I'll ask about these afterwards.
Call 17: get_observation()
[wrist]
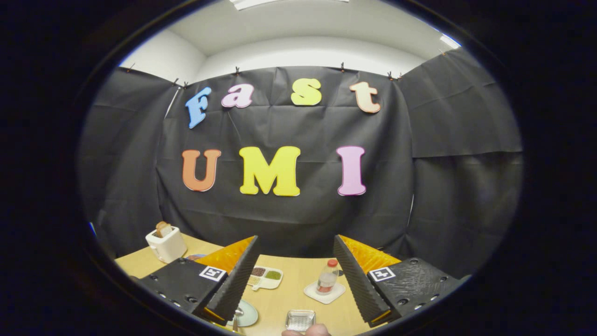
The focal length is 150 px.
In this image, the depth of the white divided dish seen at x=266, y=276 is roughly 45.9 cm.
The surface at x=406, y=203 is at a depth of 75.8 cm.
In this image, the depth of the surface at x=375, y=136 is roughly 78.0 cm.
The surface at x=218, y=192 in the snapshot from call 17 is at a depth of 75.7 cm.
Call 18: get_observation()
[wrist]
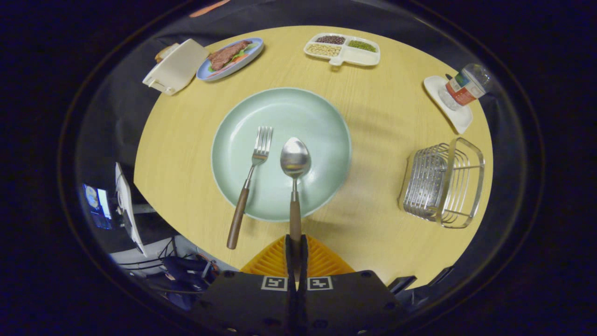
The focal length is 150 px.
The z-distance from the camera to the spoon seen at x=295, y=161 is 19.2 cm.
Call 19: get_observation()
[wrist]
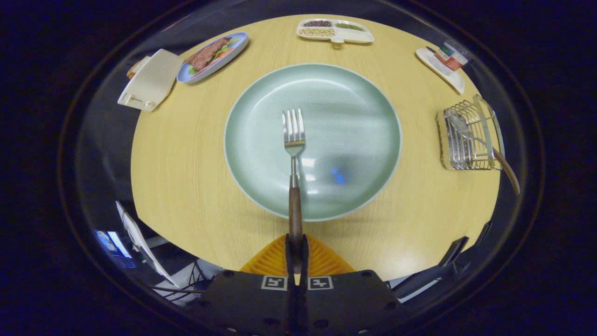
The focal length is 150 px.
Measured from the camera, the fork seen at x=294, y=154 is 16.2 cm away.
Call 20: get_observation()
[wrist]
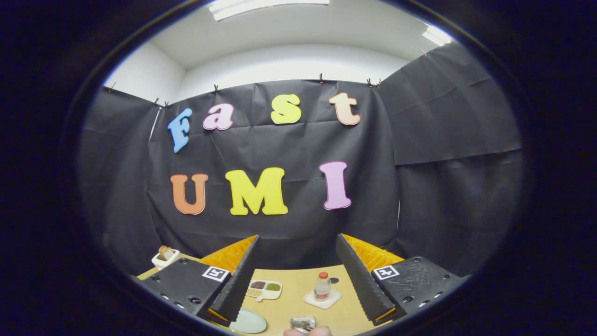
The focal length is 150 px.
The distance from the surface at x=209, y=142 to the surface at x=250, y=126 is 28.0 cm.
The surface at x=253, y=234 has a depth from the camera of 74.7 cm.
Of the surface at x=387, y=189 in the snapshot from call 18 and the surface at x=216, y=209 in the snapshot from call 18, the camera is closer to the surface at x=387, y=189 in the snapshot from call 18.
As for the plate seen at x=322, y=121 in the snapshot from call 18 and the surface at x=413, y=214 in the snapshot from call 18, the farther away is the plate seen at x=322, y=121 in the snapshot from call 18.
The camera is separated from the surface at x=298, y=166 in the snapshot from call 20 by 81.8 cm.
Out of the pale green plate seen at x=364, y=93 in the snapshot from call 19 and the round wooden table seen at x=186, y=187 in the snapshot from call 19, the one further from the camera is the round wooden table.
